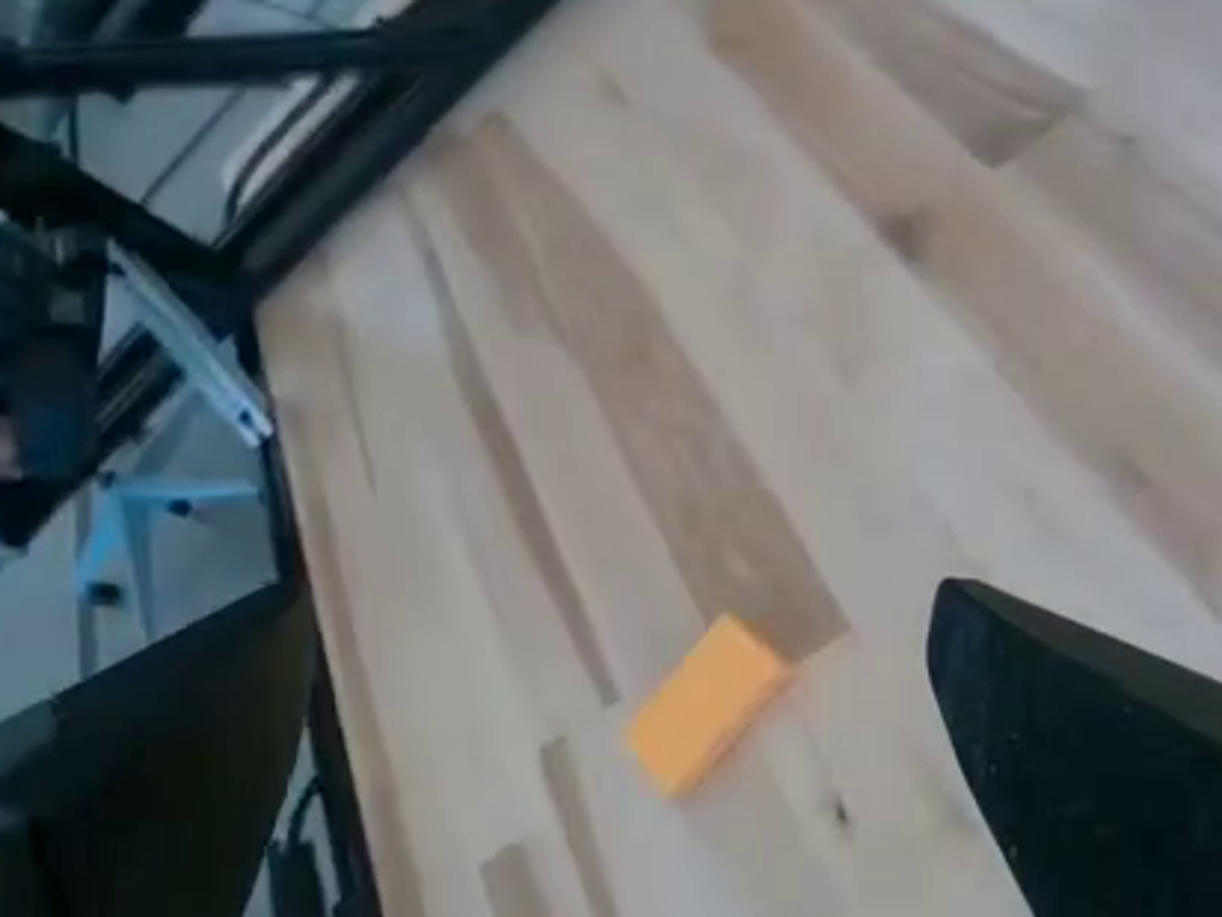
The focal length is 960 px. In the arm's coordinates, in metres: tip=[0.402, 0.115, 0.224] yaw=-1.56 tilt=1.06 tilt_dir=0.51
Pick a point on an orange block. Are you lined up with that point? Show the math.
Orange block: pixel (704, 704)
Where the gripper would land if lowered straight down: (1116, 841)
Gap right in the picture ≈ -0.110 m
Gap up in the picture ≈ 0.053 m
Picture right, in the arm's axes = (cos(yaw), sin(yaw)) = (cos(-1.56), sin(-1.56)) = (0.011, -1.000)
Picture up, in the arm's axes = (-sin(yaw), cos(yaw)) = (1.000, 0.011)
Move = gap right × picture right + gap up × picture up = -0.110 × (0.011, -1.000) + 0.053 × (1.000, 0.011) = (0.052, 0.111) m
Target = tip + move = (0.402, 0.115) + (0.052, 0.111) = (0.454, 0.226) m
Distance to move = √(0.052² + 0.111²) = 0.123 m
Lined up (within 0.02 m)? 0.123 ≥ 0.02, so no
